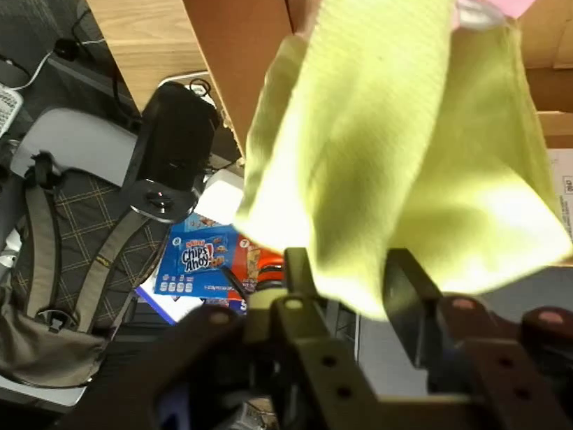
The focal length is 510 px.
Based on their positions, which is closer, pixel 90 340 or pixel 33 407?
pixel 90 340

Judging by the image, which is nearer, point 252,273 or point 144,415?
point 144,415

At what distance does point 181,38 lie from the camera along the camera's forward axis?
0.660 meters

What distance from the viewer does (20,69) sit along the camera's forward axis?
5.901 ft

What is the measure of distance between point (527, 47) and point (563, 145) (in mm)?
133

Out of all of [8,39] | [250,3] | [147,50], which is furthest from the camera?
[8,39]

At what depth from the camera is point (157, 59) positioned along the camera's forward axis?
69.6 centimetres

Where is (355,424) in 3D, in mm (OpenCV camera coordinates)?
(10, 32, 80)

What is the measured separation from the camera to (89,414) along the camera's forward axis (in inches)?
3.42

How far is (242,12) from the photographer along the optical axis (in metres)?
0.395

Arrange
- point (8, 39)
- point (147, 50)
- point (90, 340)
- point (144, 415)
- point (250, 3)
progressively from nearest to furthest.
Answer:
point (144, 415) < point (250, 3) < point (147, 50) < point (90, 340) < point (8, 39)

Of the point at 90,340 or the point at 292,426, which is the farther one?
the point at 90,340

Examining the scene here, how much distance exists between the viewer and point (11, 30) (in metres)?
1.673

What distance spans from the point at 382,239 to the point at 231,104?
24.7cm

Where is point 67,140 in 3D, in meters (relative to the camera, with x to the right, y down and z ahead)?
(-0.542, -0.184, 1.235)

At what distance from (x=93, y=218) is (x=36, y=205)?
14.8 cm

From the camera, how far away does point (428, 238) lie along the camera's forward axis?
7.06 inches

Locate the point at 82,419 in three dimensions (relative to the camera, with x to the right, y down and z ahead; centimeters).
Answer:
(-3.5, 3.5, 8.6)

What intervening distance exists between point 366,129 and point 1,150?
57.44 inches

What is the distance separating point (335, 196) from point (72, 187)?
1.290 metres

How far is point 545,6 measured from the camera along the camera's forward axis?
0.547 meters

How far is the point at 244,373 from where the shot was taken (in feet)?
0.386

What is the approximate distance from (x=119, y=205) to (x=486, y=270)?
128.8 cm
